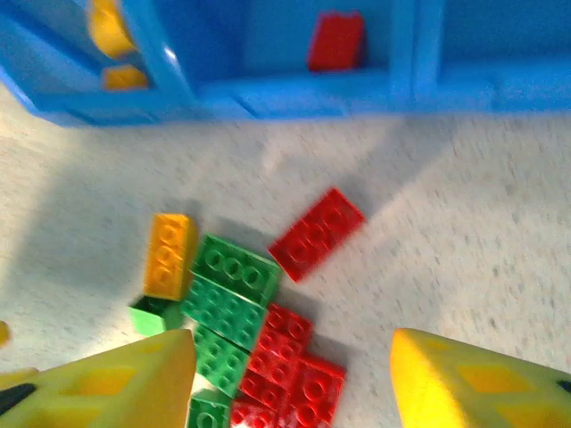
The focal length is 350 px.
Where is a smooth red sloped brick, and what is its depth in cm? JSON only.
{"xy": [334, 218], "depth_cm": 23.3}
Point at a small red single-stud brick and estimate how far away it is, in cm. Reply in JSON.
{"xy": [337, 46], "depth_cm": 23.2}
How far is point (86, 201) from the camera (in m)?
0.331
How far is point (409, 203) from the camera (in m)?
0.240
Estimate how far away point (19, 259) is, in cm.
34.7
